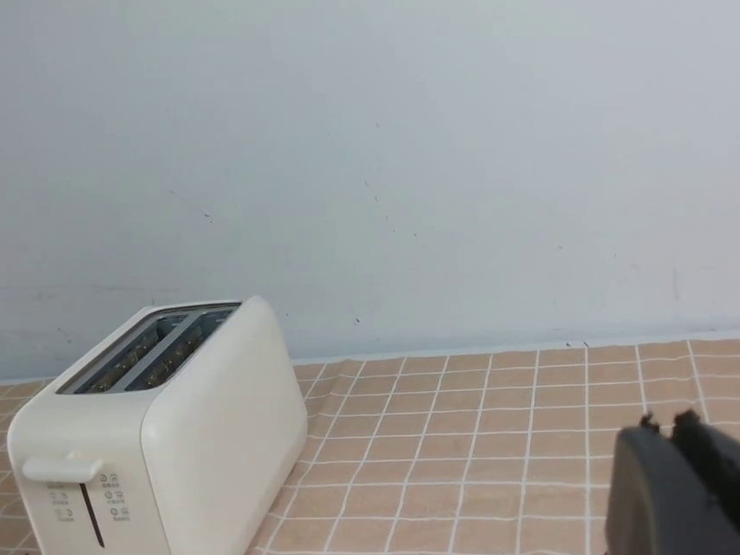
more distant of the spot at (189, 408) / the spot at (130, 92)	the spot at (130, 92)
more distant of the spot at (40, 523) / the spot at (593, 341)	the spot at (593, 341)
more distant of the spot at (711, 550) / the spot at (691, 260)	the spot at (691, 260)
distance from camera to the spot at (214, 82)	79.4 centimetres
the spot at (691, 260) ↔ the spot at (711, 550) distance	74.7 centimetres
